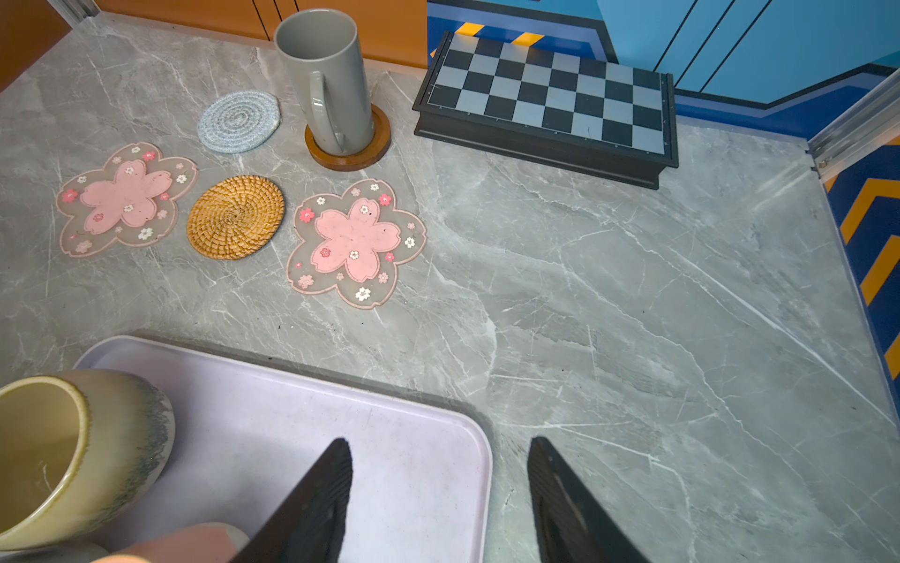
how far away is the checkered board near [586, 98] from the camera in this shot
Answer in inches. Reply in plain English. 15.8 inches, roughly.
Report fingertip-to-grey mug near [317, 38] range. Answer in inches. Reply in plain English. About 15.6 inches from the grey mug near [317, 38].
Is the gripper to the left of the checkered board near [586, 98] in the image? yes
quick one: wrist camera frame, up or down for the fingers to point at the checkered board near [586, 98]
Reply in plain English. Needs to go up.
